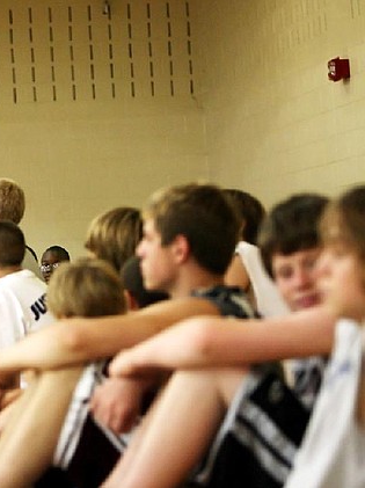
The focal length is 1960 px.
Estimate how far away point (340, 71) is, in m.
12.63
